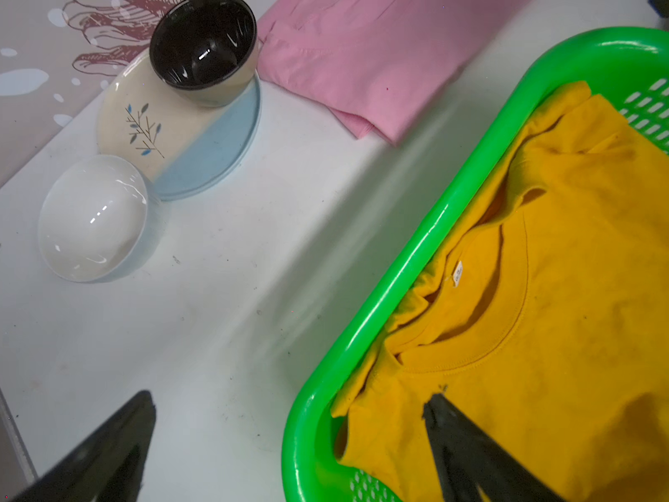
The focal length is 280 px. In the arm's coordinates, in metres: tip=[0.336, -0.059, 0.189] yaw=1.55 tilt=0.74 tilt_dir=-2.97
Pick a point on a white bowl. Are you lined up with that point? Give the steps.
White bowl: at (100, 225)
Where the gripper would land if lowered straight down: (315, 369)
Gap right in the image ≈ -0.246 m
Gap up in the image ≈ 0.125 m
Image right, in the arm's axes = (cos(yaw), sin(yaw)) = (cos(1.55), sin(1.55)) = (0.021, 1.000)
Image up, in the arm's axes = (-sin(yaw), cos(yaw)) = (-1.000, 0.021)
Move = gap right × image right + gap up × image up = -0.246 × (0.021, 1.000) + 0.125 × (-1.000, 0.021) = (-0.130, -0.243) m
New position = tip + move = (0.336, -0.059) + (-0.130, -0.243) = (0.206, -0.302) m
Distance to move = √((-0.130)² + (-0.243)²) = 0.276 m
Lined up (within 0.02 m)? 0.276 ≥ 0.02, so no
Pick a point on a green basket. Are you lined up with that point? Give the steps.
Green basket: at (599, 56)
Where the gripper would land if lowered straight down: (315, 369)
Gap right in the image ≈ 0.194 m
Gap up in the image ≈ 0.185 m
Image right, in the arm's axes = (cos(yaw), sin(yaw)) = (cos(1.55), sin(1.55)) = (0.021, 1.000)
Image up, in the arm's axes = (-sin(yaw), cos(yaw)) = (-1.000, 0.021)
Move = gap right × image right + gap up × image up = 0.194 × (0.021, 1.000) + 0.185 × (-1.000, 0.021) = (-0.181, 0.198) m
New position = tip + move = (0.336, -0.059) + (-0.181, 0.198) = (0.155, 0.139) m
Distance to move = √((-0.181)² + 0.198²) = 0.268 m
Lined up (within 0.02 m)? 0.268 ≥ 0.02, so no
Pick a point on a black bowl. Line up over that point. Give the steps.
Black bowl: at (206, 34)
Where the gripper would land if lowered straight down: (315, 369)
Gap right in the image ≈ -0.118 m
Gap up in the image ≈ 0.316 m
Image right, in the arm's axes = (cos(yaw), sin(yaw)) = (cos(1.55), sin(1.55)) = (0.021, 1.000)
Image up, in the arm's axes = (-sin(yaw), cos(yaw)) = (-1.000, 0.021)
Move = gap right × image right + gap up × image up = -0.118 × (0.021, 1.000) + 0.316 × (-1.000, 0.021) = (-0.318, -0.111) m
New position = tip + move = (0.336, -0.059) + (-0.318, -0.111) = (0.018, -0.170) m
Distance to move = √((-0.318)² + (-0.111)²) = 0.337 m
Lined up already (within 0.02 m)? 0.337 ≥ 0.02, so no
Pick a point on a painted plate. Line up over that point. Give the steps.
Painted plate: at (184, 142)
Where the gripper would land if lowered straight down: (315, 369)
Gap right in the image ≈ -0.159 m
Gap up in the image ≈ 0.221 m
Image right, in the arm's axes = (cos(yaw), sin(yaw)) = (cos(1.55), sin(1.55)) = (0.021, 1.000)
Image up, in the arm's axes = (-sin(yaw), cos(yaw)) = (-1.000, 0.021)
Move = gap right × image right + gap up × image up = -0.159 × (0.021, 1.000) + 0.221 × (-1.000, 0.021) = (-0.224, -0.154) m
New position = tip + move = (0.336, -0.059) + (-0.224, -0.154) = (0.112, -0.213) m
Distance to move = √((-0.224)² + (-0.154)²) = 0.272 m
Lined up already (within 0.02 m)? 0.272 ≥ 0.02, so no
